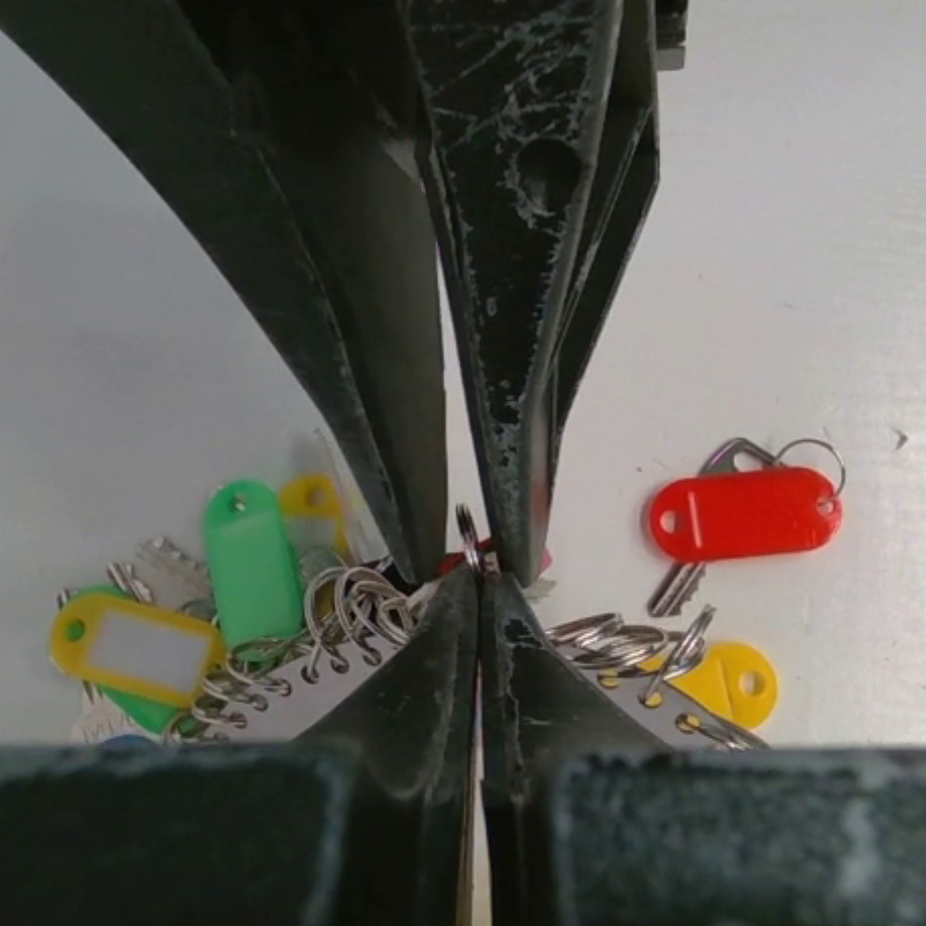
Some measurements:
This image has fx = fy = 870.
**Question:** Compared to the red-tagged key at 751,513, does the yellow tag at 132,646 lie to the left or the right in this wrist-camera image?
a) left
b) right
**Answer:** a

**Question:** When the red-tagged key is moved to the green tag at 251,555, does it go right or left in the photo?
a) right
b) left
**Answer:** b

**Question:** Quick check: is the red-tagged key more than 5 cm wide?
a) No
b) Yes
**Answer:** a

